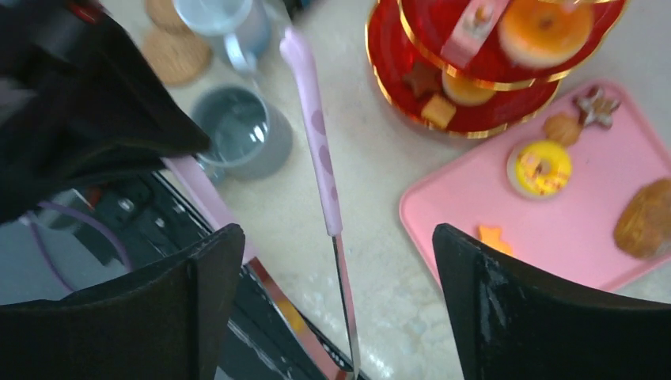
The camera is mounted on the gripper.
- which way must the yellow doughnut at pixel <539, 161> travel sideways to end up centred in the photo?
= left
- Ignoring horizontal offset, is the yellow doughnut down or up from the brown star-shaped biscuit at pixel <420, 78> in the frame?
= down
- If the robot picked up the brown star-shaped biscuit, would it need to carry it left or right to reach the pink tray at pixel <558, 229>?
= right
- To reach the pink tray at pixel <558, 229>, which vertical direction in the picture must the yellow doughnut travel?
= down
- Can you tell me whether moving the gripper 30 cm forward would bring its fingertips beyond the yellow doughnut? (yes/no)
= yes
